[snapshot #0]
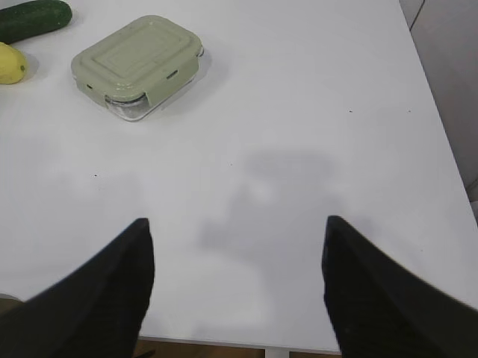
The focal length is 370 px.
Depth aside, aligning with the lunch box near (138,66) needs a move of 0.104 m left and 0.004 m up.
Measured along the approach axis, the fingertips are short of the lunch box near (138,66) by 0.323 m.
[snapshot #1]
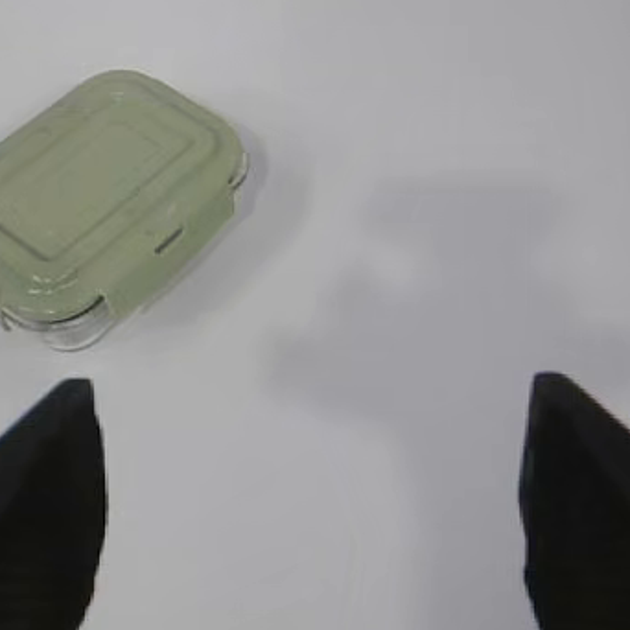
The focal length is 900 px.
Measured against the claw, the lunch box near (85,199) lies left.
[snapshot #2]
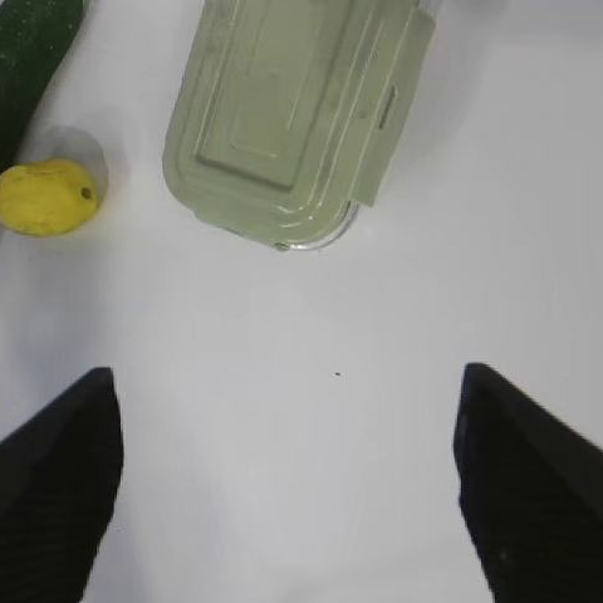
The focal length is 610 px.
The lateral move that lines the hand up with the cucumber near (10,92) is 0.161 m left.
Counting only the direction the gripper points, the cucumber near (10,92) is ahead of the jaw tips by 0.298 m.
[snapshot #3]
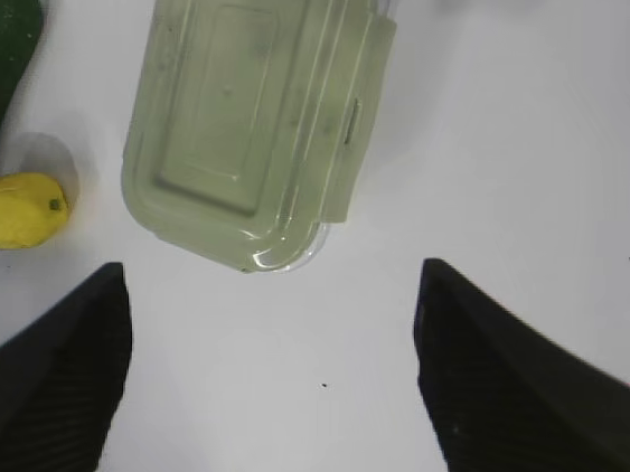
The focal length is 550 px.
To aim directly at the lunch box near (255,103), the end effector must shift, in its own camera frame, up.
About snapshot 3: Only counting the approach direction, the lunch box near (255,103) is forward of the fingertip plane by 0.114 m.
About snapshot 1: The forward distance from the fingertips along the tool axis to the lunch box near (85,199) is 0.291 m.
